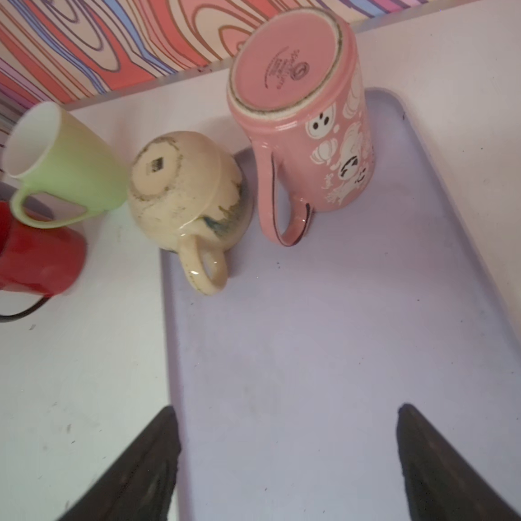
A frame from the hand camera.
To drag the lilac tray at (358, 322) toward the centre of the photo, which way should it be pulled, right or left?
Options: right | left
left
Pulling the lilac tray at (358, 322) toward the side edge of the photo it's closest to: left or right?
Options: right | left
right
